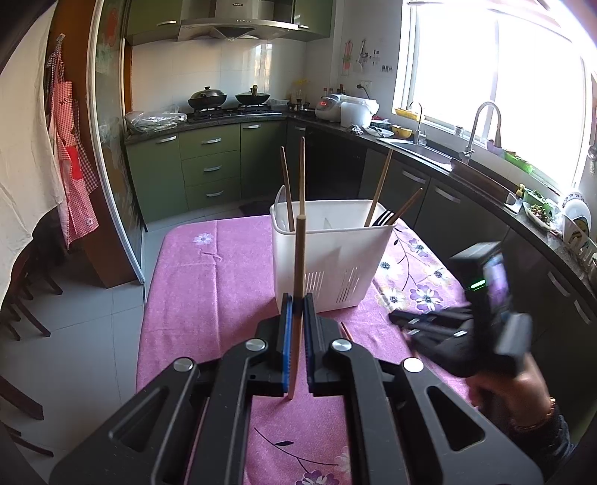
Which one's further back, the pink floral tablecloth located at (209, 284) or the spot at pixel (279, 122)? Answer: The spot at pixel (279, 122) is further.
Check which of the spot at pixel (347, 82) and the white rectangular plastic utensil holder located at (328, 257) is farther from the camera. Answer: The spot at pixel (347, 82) is further away.
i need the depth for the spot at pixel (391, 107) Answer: Looks like 139.5 centimeters.
